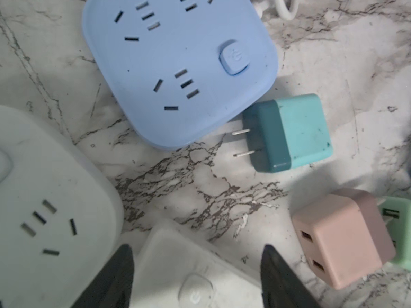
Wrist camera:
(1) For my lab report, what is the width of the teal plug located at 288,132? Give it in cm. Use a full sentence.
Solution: The teal plug located at 288,132 is approximately 4.9 cm in width.
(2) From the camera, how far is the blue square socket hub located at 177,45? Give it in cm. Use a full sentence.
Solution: Seen from the camera, the blue square socket hub located at 177,45 lies at a depth of 13.1 cm.
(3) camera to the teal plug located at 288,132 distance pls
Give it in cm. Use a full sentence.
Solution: The camera sees the teal plug located at 288,132 at a depth of 13.9 cm.
